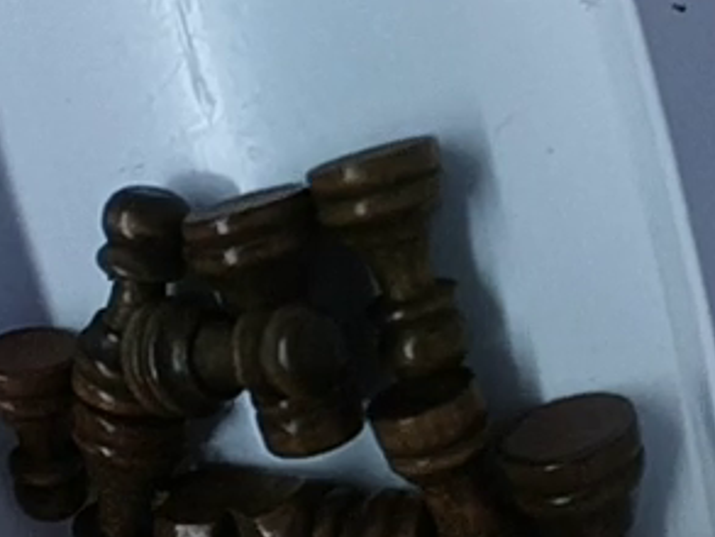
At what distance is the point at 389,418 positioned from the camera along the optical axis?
95mm

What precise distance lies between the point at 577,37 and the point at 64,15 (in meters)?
0.068

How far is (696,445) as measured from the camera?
0.100 m

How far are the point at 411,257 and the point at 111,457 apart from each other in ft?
0.156

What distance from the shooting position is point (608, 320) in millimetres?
99

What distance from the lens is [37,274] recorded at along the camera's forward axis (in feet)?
0.383

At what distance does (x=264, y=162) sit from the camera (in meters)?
0.105

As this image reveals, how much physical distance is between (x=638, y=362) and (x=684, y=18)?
42 mm

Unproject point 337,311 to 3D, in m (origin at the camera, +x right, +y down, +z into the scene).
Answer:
(-0.002, 0.005, 0.103)

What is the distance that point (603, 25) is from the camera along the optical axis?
0.299 ft

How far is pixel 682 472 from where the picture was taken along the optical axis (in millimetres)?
101

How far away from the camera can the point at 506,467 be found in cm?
9.4

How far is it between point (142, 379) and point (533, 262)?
0.049 metres

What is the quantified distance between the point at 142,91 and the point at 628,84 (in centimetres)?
6.2

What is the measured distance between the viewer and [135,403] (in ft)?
0.333

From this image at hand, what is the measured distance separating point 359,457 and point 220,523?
20mm

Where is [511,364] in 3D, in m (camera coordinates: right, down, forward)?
(0.019, 0.012, 0.103)

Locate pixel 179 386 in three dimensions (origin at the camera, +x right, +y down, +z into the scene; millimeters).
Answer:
(-21, 14, 97)
